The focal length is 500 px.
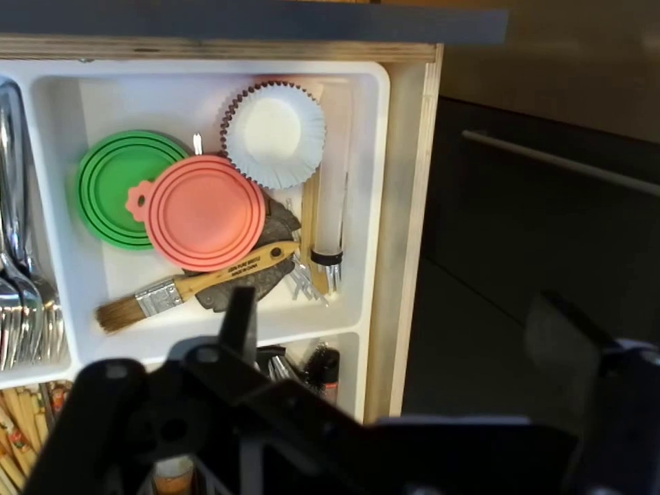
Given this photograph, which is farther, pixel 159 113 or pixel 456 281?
pixel 456 281

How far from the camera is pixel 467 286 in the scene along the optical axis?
829 mm

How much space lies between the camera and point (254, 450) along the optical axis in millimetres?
94

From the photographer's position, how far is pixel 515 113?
70.8 cm

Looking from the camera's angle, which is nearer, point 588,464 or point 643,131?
point 588,464

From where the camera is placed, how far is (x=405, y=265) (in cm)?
39.0

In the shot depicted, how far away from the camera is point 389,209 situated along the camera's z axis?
15.71 inches

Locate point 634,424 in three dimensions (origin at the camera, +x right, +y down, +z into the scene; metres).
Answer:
(0.052, 0.030, 0.090)

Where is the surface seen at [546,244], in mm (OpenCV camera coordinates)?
(277, -4, 671)

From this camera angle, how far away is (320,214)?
43.0cm

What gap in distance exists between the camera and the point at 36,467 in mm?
80

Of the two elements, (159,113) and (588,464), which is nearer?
(588,464)

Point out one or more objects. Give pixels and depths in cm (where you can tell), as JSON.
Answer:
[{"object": "pink lid", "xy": [204, 212], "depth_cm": 39.1}, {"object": "green lid", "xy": [122, 188], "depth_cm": 37.3}, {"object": "black ring", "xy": [327, 260]}, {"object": "brush", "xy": [196, 282], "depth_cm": 40.4}]

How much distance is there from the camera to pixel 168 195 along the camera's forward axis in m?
0.377

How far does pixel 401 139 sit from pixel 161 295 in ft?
0.733

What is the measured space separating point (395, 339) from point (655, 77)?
0.380 metres

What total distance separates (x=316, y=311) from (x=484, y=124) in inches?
18.13

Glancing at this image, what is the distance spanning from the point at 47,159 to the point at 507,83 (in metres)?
0.610
